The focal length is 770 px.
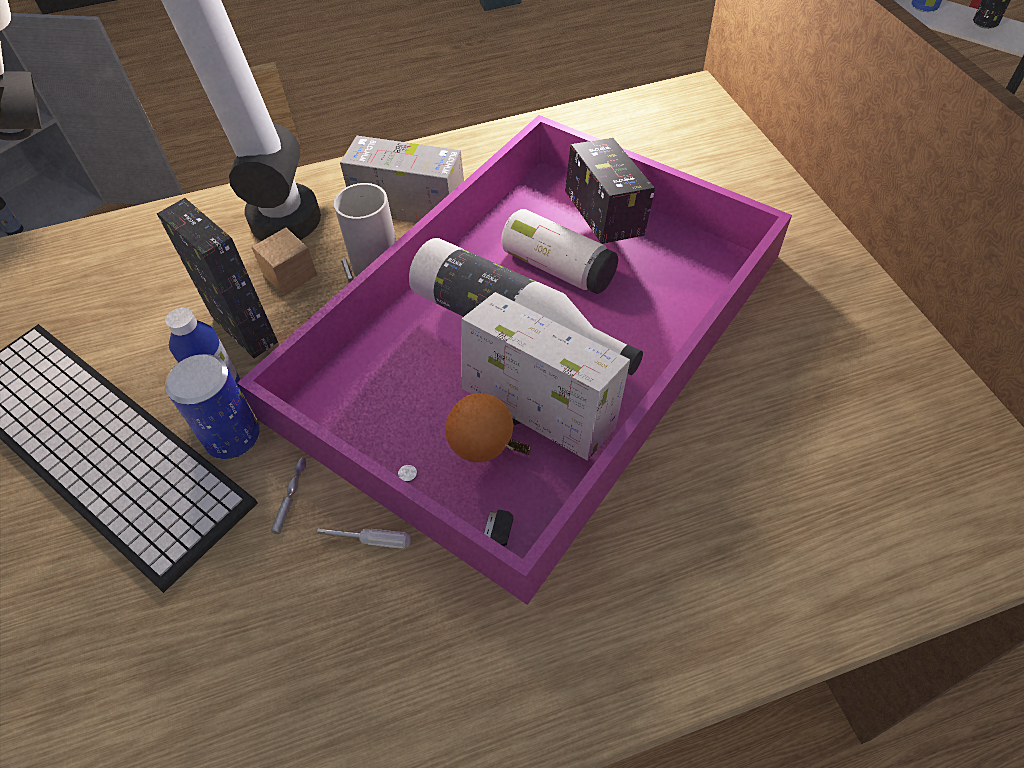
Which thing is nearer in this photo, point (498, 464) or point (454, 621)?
point (454, 621)

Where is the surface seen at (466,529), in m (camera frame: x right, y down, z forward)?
(-0.045, 0.143, 0.754)

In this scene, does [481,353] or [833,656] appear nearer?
[833,656]

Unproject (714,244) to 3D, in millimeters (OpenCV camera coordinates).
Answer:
(283, -195, 1074)

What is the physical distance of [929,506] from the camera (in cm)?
83.1

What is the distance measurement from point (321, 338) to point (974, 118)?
2.543ft

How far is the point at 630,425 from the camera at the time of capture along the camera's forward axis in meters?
0.82

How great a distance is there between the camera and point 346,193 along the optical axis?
1.00 m

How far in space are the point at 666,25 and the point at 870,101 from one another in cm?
232.8

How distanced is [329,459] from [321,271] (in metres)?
0.33

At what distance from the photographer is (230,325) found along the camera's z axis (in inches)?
37.99

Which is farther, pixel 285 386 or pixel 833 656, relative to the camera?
pixel 285 386

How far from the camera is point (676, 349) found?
0.97 metres

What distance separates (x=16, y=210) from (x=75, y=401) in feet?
6.53

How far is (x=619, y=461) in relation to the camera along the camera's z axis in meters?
0.83

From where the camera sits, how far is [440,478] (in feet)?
2.86

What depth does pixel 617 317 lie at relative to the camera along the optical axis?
1002mm
